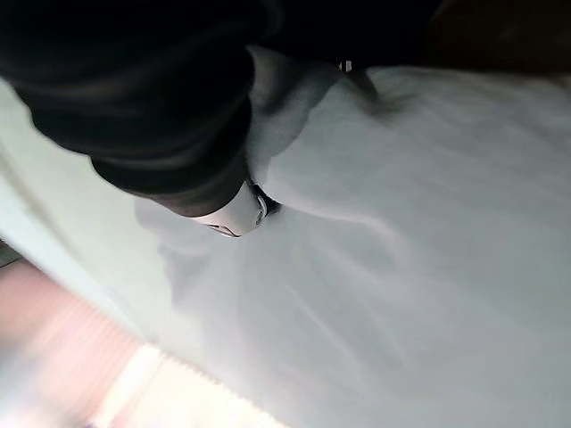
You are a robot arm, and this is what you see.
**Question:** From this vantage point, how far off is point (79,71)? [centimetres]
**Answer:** 5.7 centimetres

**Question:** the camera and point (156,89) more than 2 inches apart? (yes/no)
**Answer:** Yes

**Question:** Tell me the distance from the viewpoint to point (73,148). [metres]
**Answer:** 0.083 metres

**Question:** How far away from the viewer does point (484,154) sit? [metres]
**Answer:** 0.093 metres

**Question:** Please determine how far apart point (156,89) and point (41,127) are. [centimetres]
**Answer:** 4.2 centimetres

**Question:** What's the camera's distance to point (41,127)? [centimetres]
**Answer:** 8.1 centimetres

